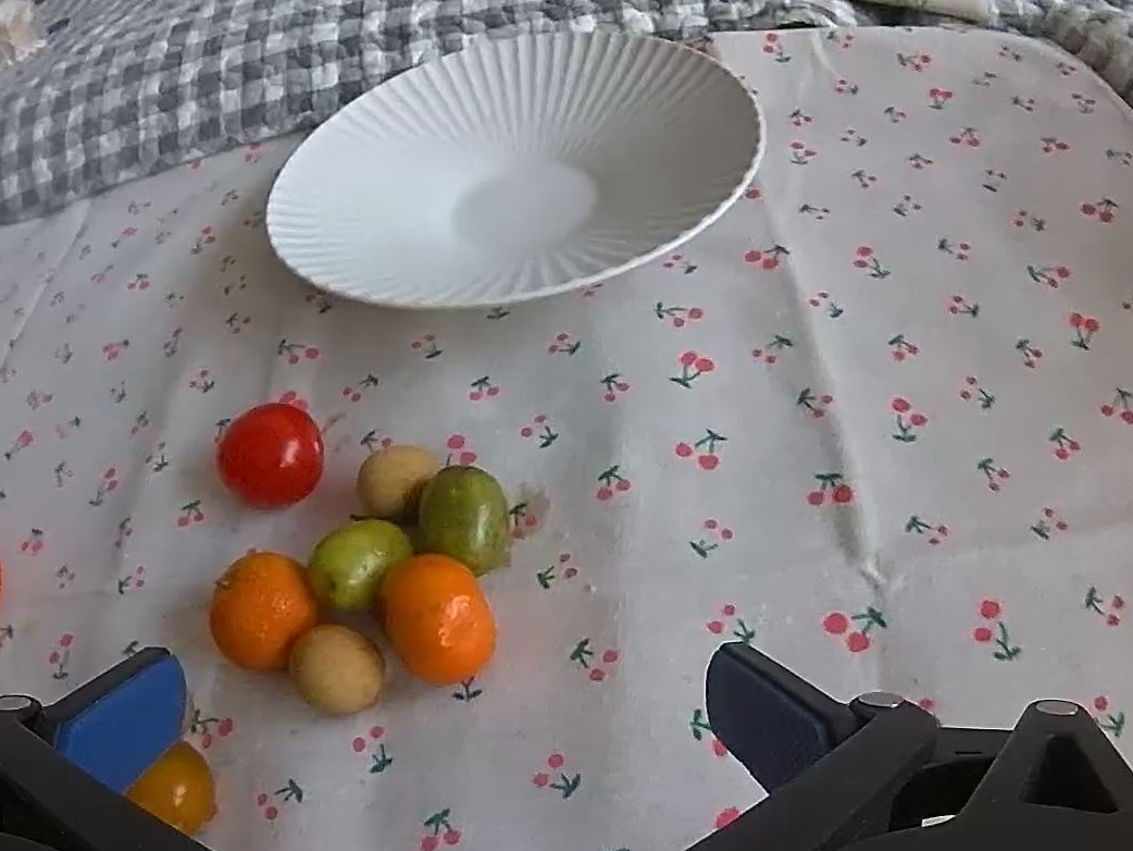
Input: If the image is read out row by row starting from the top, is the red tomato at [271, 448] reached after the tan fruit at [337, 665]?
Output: no
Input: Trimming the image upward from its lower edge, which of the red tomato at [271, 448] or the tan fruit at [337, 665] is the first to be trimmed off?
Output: the tan fruit
